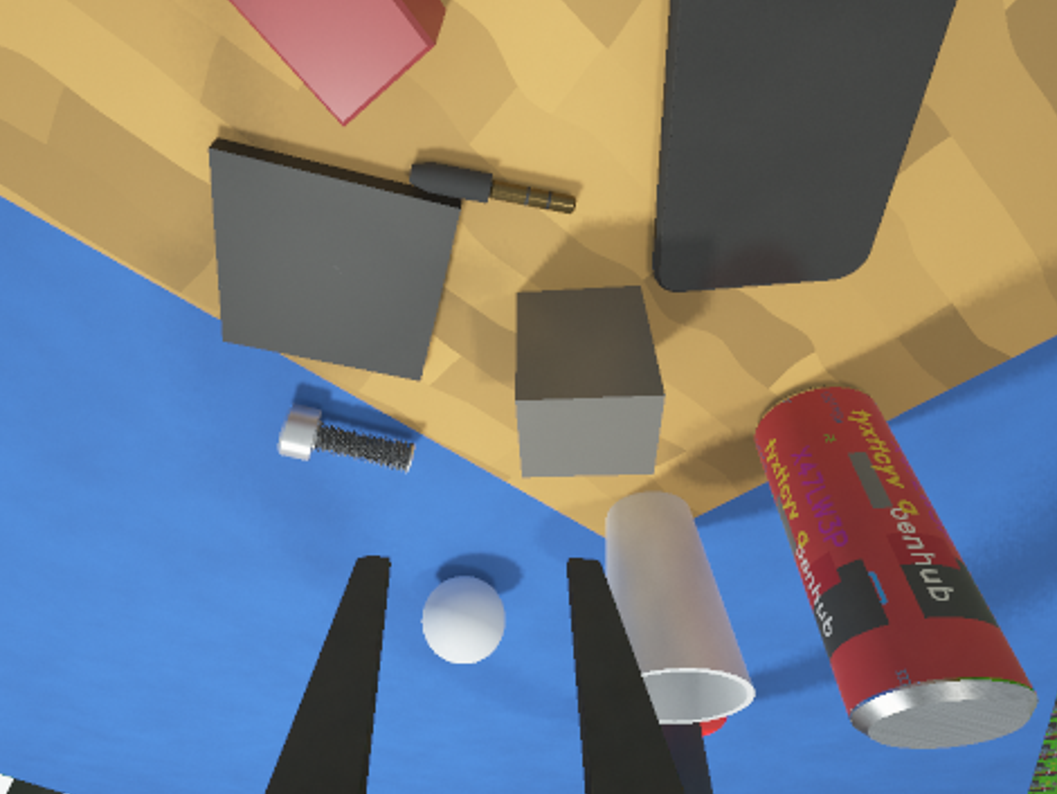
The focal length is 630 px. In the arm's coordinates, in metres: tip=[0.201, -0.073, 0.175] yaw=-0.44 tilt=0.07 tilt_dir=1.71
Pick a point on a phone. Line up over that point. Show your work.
Phone: pixel (788, 120)
Spot straight below the gripper: (498, 208)
Gap right in the image ~ 0.087 m
Gap up in the image ~ 0.036 m
Image right, in the arm's axes = (cos(yaw), sin(yaw)) = (cos(-0.44), sin(-0.44)) = (0.905, -0.426)
Image up, in the arm's axes = (-sin(yaw), cos(yaw)) = (0.426, 0.905)
Move = gap right * image right + gap up * image up = 0.087 * (0.905, -0.426) + 0.036 * (0.426, 0.905) = (0.094, -0.004) m
Target = tip + move = (0.201, -0.073) + (0.094, -0.004) = (0.295, -0.077) m
Length of the move = sqrt(0.094**2 + (-0.004)**2) = 0.094 m
Lined up already (within 0.02 m)? 0.094 >= 0.02, so no
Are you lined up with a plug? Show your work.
Plug: pixel (484, 185)
Spot straight below the gripper: (498, 208)
Gap right in the image ~ -0.005 m
Gap up in the image ~ 0.013 m
Image right, in the arm's axes = (cos(yaw), sin(yaw)) = (cos(-0.44), sin(-0.44)) = (0.905, -0.426)
Image up, in the arm's axes = (-sin(yaw), cos(yaw)) = (0.426, 0.905)
Move = gap right * image right + gap up * image up = -0.005 * (0.905, -0.426) + 0.013 * (0.426, 0.905) = (0.001, 0.014) m
Target = tip + move = (0.201, -0.073) + (0.001, 0.014) = (0.202, -0.059) m
Length of the move = sqrt(0.001**2 + 0.014**2) = 0.014 m
Lined up (within 0.02 m)? 0.014 < 0.02, so yes
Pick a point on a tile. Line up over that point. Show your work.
Tile: pixel (327, 259)
Spot straight below the gripper: (498, 208)
Gap right in the image ~ -0.063 m
Gap up in the image ~ -0.019 m
Image right, in the arm's axes = (cos(yaw), sin(yaw)) = (cos(-0.44), sin(-0.44)) = (0.905, -0.426)
Image up, in the arm's axes = (-sin(yaw), cos(yaw)) = (0.426, 0.905)
Move = gap right * image right + gap up * image up = -0.063 * (0.905, -0.426) + (-0.019) * (0.426, 0.905) = (-0.065, 0.010) m
Target = tip + move = (0.201, -0.073) + (-0.065, 0.010) = (0.136, -0.063) m
Length of the move = sqrt((-0.065)**2 + 0.010**2) = 0.066 m
Lined up already (within 0.02 m)? 0.066 >= 0.02, so no
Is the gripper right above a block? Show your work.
Block: pixel (585, 383)
Spot straight below the gripper: (498, 208)
Gap right in the image ~ 0.031 m
Gap up in the image ~ -0.033 m
Image right, in the arm's axes = (cos(yaw), sin(yaw)) = (cos(-0.44), sin(-0.44)) = (0.905, -0.426)
Image up, in the arm's axes = (-sin(yaw), cos(yaw)) = (0.426, 0.905)
Move = gap right * image right + gap up * image up = 0.031 * (0.905, -0.426) + (-0.033) * (0.426, 0.905) = (0.014, -0.043) m
Target = tip + move = (0.201, -0.073) + (0.014, -0.043) = (0.215, -0.116) m
Length of the move = sqrt(0.014**2 + (-0.043)**2) = 0.045 m
Lined up (within 0.02 m)? 0.045 >= 0.02, so no
